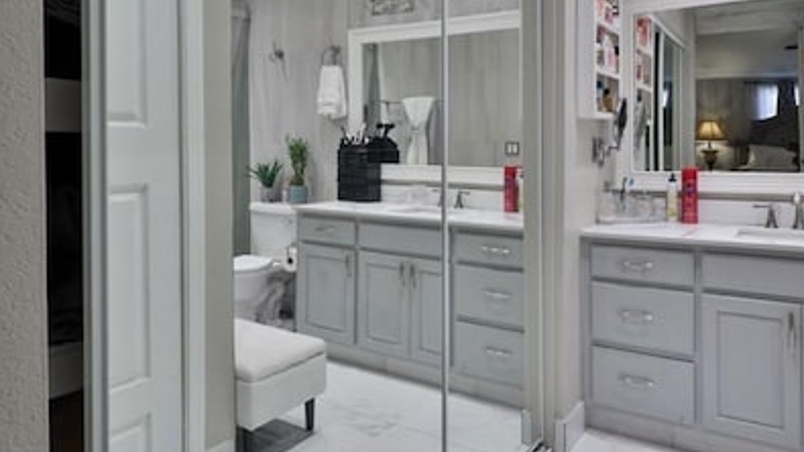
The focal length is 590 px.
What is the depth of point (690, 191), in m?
2.977
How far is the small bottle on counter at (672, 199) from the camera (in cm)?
302.7
